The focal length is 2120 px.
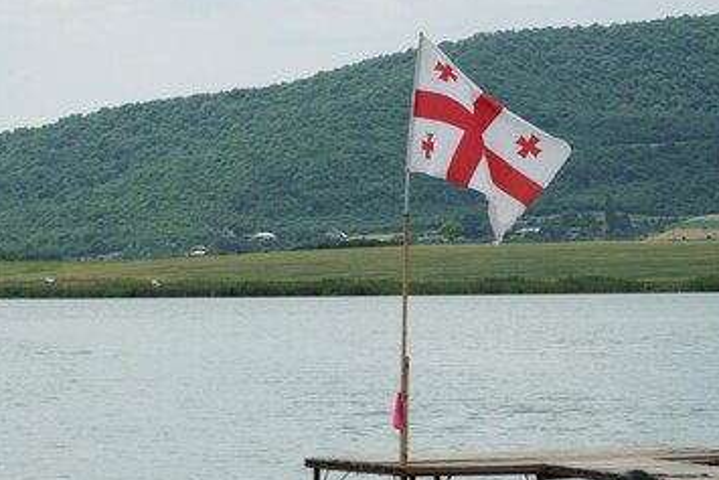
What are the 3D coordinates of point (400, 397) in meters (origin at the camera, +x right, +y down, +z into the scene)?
(0.58, 2.27, 30.46)

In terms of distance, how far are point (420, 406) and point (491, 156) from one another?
3015 centimetres

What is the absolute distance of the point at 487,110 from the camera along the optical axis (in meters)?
27.9

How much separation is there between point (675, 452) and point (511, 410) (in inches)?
873

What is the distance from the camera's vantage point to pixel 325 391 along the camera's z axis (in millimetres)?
65484

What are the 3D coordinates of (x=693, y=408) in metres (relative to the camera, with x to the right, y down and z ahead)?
(8.82, 4.44, 56.31)

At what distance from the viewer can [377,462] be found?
3089 centimetres

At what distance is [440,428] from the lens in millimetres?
49279

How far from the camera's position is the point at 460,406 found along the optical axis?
188 feet

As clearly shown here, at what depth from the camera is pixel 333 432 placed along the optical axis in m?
49.3

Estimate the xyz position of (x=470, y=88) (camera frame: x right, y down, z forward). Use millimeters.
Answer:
(1470, -2005, 28154)

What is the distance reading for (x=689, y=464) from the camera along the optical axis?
31.4 m

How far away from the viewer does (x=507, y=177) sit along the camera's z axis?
27.6 m

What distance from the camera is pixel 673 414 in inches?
2135
